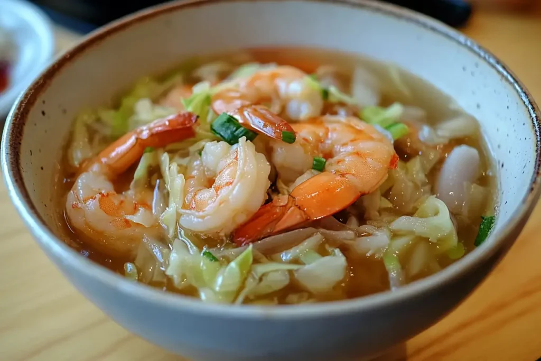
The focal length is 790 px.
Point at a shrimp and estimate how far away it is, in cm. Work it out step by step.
Location: (329, 185)
Endpoints: (236, 242), (378, 132)
Size in the image = √((378 − 236)² + (242 − 132)²) = 180 px
Real size ≈ 5.3 cm
Distance = focal length × real size / size in the image = 790 × 5.3 / 180 = 23.3 cm
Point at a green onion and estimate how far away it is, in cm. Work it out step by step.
Location: (230, 129)
Endpoints: (212, 122), (253, 138)
Size in the image = √((253 − 212)² + (138 − 122)²) = 44 px
Real size ≈ 1.3 cm
Distance = focal length × real size / size in the image = 790 × 1.3 / 44 = 23.3 cm
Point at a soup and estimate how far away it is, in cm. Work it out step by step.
Location: (278, 178)
Endpoints: (61, 181), (493, 175)
Size in the image = √((493 − 61)² + (181 − 175)²) = 432 px
Real size ≈ 13.1 cm
Distance = focal length × real size / size in the image = 790 × 13.1 / 432 = 24.0 cm
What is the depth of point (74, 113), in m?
0.273
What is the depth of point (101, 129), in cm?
28.0
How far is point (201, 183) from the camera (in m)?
0.235
